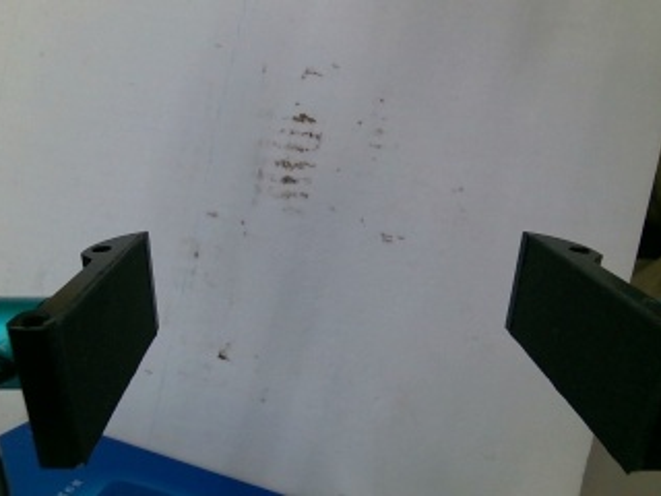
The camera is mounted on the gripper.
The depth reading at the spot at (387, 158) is 32.1 centimetres.
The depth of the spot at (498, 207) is 31.7 centimetres.
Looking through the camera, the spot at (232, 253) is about 32.3 centimetres away.
